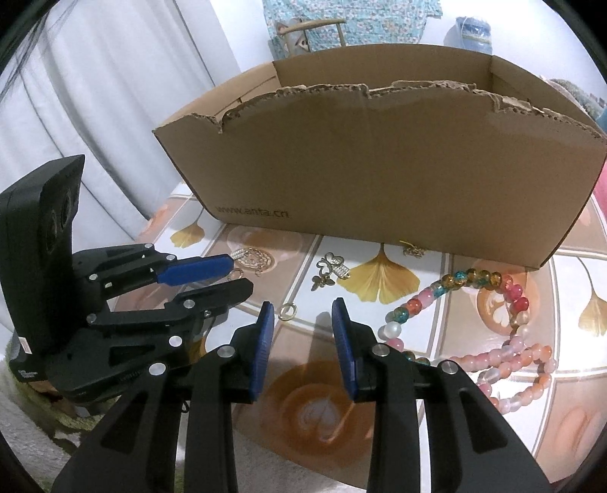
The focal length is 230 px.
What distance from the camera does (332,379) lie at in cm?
11.6

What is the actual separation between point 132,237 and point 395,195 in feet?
4.128

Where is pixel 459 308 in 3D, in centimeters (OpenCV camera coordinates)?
(9.7, 3.6, 11.7)

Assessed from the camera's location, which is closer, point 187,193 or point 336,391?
point 336,391

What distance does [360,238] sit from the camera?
0.166 m

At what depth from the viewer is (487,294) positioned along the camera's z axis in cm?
11.4

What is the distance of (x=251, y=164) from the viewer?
0.458 feet

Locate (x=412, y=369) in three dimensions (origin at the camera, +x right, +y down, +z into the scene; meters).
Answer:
(0.039, 0.042, 0.068)

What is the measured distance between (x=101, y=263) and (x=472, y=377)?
24.3 cm

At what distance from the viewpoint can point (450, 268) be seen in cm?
13.4

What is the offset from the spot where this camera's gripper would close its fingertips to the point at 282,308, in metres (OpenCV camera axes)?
(-0.014, 0.002, 0.024)

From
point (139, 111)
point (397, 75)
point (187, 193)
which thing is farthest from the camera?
point (139, 111)

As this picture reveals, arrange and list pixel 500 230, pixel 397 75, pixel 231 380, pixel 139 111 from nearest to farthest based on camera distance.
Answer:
pixel 231 380 → pixel 500 230 → pixel 397 75 → pixel 139 111

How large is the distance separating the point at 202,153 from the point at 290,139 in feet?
0.235

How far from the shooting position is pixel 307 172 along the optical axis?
0.130 metres

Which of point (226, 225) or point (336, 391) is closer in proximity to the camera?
point (336, 391)

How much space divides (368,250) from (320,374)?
90 millimetres

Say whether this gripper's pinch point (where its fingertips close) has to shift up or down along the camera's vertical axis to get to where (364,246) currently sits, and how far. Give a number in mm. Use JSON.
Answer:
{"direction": "up", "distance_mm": 39}

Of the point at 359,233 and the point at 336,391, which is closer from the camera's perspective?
the point at 336,391

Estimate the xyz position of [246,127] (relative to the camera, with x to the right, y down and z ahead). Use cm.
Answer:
(-3.0, -6.8, 11.5)

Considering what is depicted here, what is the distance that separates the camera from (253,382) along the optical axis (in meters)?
0.067

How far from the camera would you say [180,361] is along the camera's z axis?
3.53 inches

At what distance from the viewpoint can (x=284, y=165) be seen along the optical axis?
0.432ft

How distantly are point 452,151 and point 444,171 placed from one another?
12mm

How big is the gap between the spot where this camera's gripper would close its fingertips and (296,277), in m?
0.040

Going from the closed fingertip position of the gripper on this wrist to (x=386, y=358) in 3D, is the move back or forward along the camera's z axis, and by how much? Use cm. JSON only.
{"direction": "back", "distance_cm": 5.5}

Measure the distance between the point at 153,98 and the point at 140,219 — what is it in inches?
26.29
